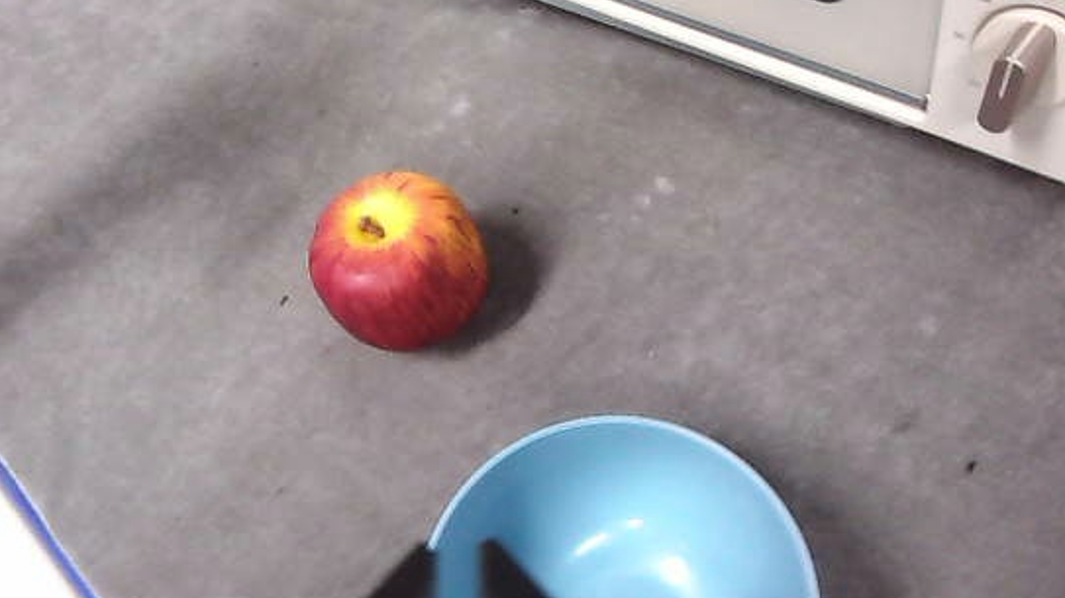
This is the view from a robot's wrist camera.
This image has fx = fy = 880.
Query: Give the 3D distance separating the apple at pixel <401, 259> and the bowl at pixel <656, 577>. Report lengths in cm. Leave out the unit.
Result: 15.4
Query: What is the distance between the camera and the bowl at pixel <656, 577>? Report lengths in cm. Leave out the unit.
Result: 31.7
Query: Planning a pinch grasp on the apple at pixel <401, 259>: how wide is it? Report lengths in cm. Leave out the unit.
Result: 7.1
